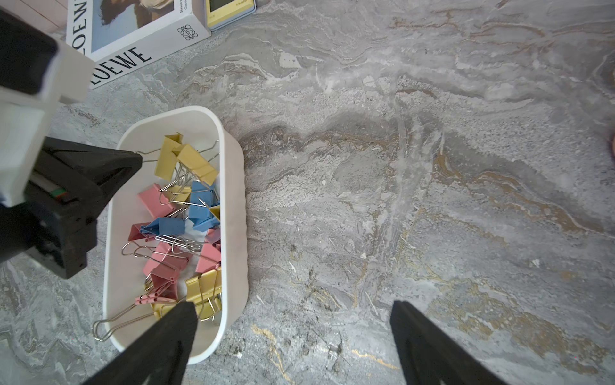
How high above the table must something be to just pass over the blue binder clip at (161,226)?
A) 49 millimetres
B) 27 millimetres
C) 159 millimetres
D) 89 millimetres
A
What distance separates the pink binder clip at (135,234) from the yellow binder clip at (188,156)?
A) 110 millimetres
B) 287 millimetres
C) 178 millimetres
A
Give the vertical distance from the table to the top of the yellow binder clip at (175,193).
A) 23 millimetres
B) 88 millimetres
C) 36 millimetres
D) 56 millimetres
A
